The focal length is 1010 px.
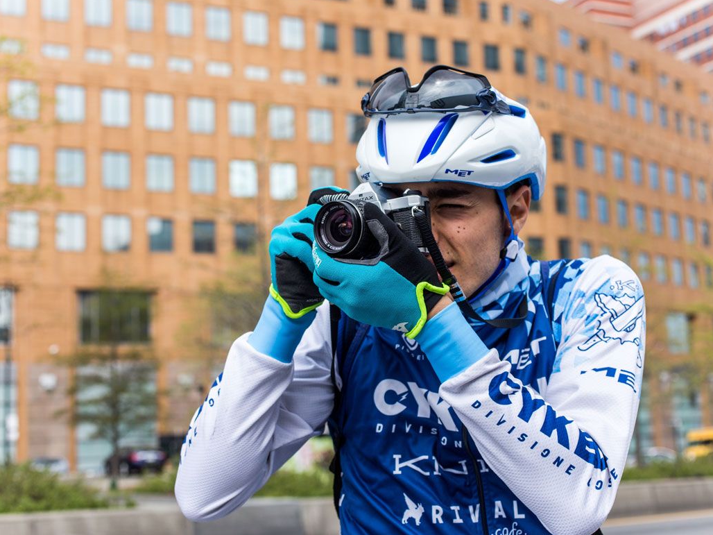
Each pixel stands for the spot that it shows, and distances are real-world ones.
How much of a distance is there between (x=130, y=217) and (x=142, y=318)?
1148cm

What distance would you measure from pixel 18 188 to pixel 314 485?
732cm

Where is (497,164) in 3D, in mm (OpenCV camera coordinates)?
(292, -214, 2102)

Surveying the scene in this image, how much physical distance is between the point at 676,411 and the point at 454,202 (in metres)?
74.9

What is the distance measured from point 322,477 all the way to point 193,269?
38.7 metres

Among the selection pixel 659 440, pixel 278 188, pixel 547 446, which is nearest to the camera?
pixel 547 446

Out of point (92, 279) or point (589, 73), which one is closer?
point (92, 279)

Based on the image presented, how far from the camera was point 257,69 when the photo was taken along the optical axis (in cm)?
6186

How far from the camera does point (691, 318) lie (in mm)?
72746

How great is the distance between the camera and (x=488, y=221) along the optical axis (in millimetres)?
2119

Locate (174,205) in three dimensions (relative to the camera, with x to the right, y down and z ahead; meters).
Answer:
(-10.40, -3.57, 57.89)

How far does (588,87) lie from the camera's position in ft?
237

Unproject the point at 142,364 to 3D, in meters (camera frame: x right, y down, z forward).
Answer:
(-9.20, 4.17, 43.56)

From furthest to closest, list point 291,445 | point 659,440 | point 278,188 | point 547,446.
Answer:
point 659,440 → point 278,188 → point 291,445 → point 547,446

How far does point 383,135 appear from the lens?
2114mm

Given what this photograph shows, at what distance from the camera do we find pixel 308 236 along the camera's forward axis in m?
2.03

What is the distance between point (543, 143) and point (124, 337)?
43300mm

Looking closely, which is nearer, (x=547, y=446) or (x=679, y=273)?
(x=547, y=446)

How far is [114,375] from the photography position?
42707 mm

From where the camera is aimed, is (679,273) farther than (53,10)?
Yes

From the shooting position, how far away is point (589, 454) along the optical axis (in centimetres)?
181

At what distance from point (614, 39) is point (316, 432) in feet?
255

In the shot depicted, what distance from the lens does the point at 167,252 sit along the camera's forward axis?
57.2 meters
